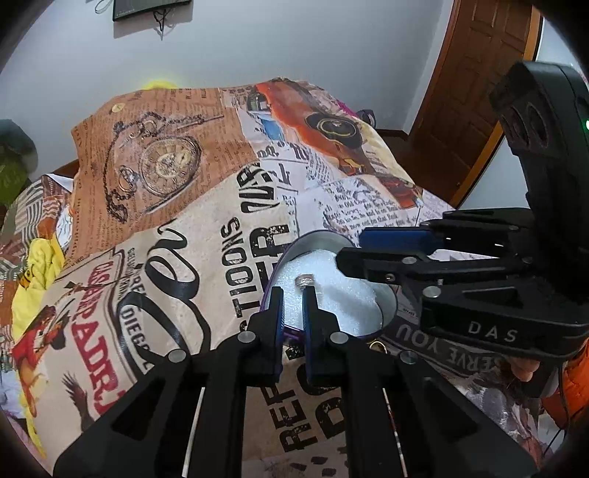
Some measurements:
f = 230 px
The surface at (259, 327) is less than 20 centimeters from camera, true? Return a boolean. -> true
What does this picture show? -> A black gripper reaches over a round bowl with a pale inside and a purple rim, which sits on a surface covered with printed, patterned fabric in a room with a brown door.
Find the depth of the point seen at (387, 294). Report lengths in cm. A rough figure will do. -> Maybe 16 centimeters.
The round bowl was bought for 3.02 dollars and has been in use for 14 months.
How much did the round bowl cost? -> The round bowl cost 3.02 dollars.
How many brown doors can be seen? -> There is one brown door.
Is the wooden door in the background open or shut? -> The wooden door looks shut.
